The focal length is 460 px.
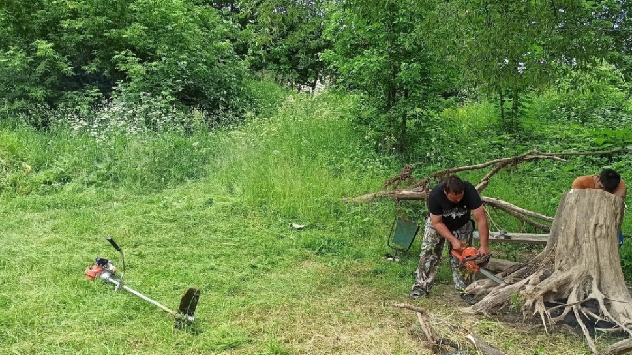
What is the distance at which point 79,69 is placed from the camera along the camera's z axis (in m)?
10.5

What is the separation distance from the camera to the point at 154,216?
19.5 feet

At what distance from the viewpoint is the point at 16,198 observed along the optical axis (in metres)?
6.42

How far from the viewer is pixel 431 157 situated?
26.0 feet

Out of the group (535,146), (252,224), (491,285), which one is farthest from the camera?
(535,146)

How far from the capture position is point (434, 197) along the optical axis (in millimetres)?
4157

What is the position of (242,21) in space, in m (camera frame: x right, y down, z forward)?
(-2.76, -5.90, 17.61)

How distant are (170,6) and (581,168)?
8.78 m

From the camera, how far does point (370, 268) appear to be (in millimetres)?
4869

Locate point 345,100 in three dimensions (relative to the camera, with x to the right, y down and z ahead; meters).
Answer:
(0.68, -1.76, 10.51)

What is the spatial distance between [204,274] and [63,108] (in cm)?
676

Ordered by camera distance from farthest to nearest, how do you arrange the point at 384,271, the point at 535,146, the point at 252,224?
the point at 535,146 → the point at 252,224 → the point at 384,271

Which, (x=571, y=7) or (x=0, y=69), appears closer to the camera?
(x=571, y=7)

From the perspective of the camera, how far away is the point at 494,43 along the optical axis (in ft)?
16.1

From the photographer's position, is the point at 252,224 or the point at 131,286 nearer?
the point at 131,286

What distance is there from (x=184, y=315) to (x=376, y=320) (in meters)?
1.48

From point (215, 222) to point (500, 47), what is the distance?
3.93 meters

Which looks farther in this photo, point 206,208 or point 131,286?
point 206,208

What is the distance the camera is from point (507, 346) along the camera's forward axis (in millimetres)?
3178

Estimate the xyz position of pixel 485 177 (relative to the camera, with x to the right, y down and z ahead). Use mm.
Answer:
(2008, 4, 5375)

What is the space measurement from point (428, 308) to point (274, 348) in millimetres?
1475

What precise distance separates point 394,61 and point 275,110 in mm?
4327

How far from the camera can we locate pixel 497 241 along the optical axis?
4.82 metres
